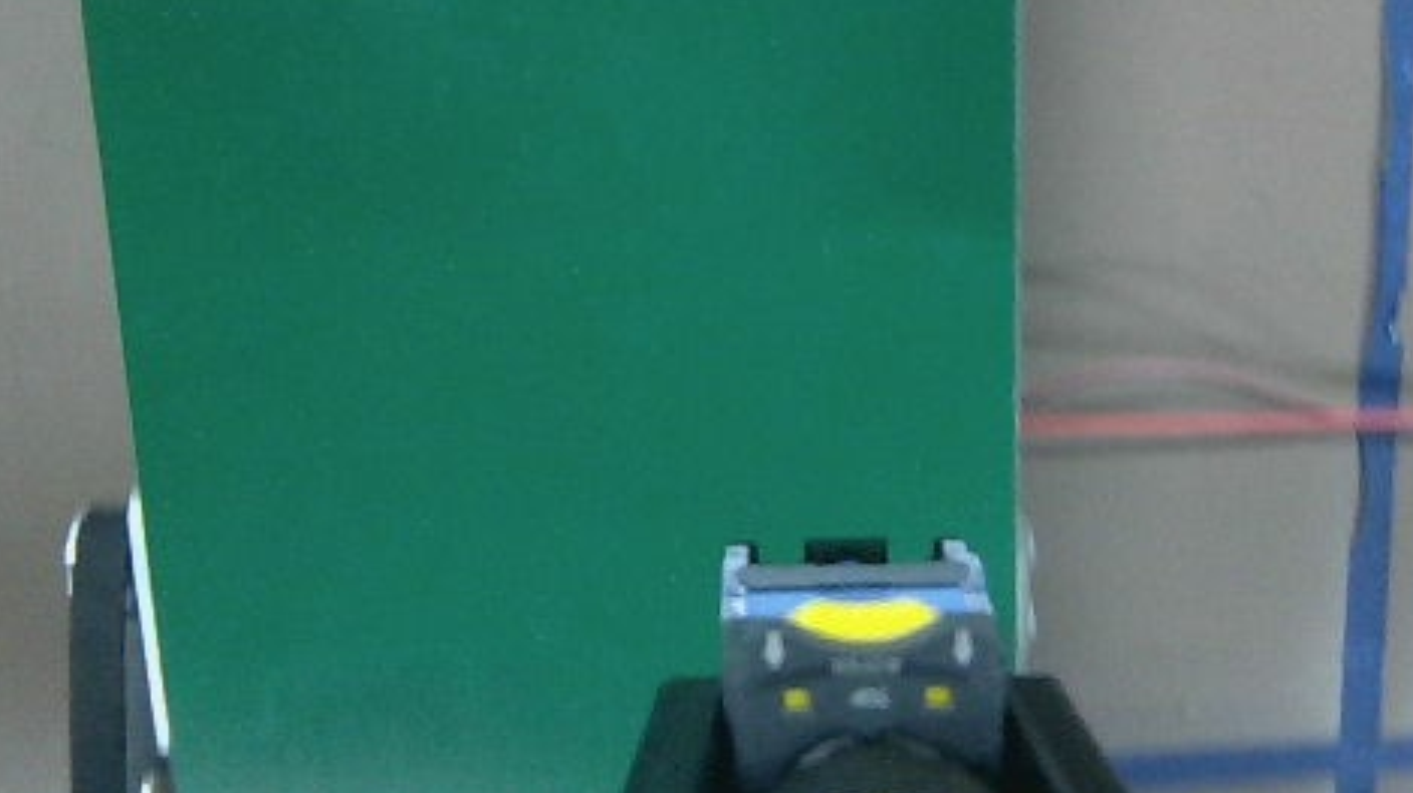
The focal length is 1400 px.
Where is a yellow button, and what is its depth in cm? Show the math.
Location: (851, 622)
Endpoints: (797, 624), (938, 619)
Span in pixels = sqrt((938 - 797)^2 + (624 - 619)^2) = 141 px
Real span ≈ 1.5 cm
Distance = focal length * real span / span in pixels = 1400 * 1.5 / 141 = 14.9 cm
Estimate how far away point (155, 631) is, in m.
0.240
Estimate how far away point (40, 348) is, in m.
0.303
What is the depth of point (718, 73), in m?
0.226
